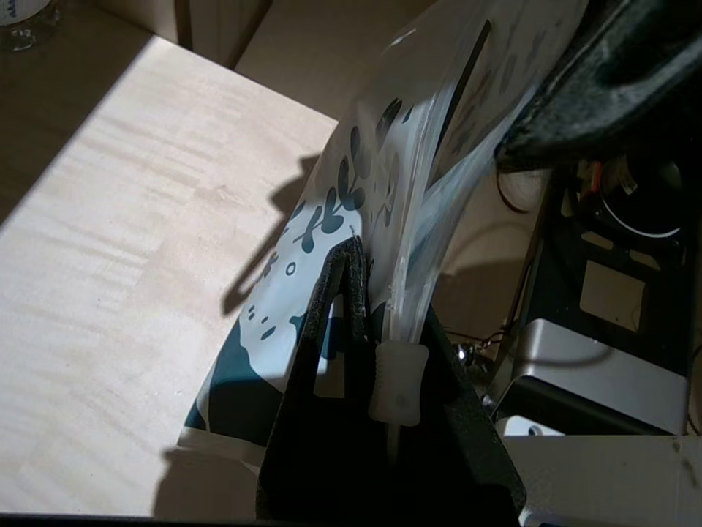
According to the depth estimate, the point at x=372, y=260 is 10.4 cm from the camera.
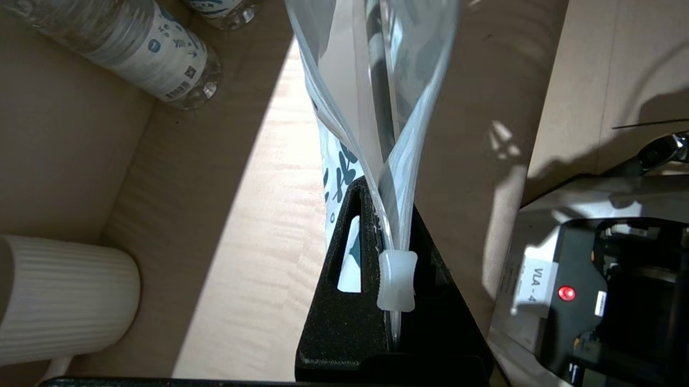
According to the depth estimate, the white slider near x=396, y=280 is 7.6 cm from the camera.
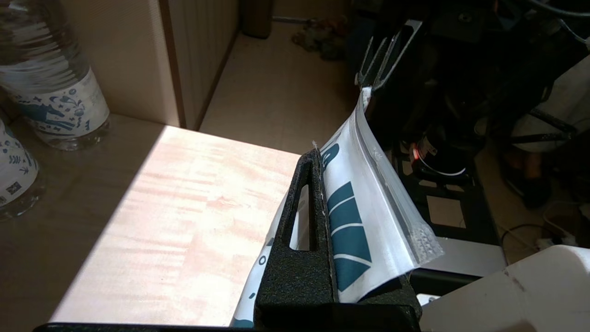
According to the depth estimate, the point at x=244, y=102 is 149.7 cm from the camera.
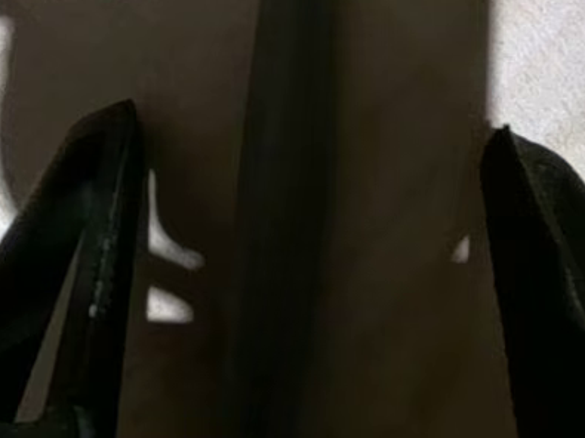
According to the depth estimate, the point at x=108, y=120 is 10.8 cm from the camera.
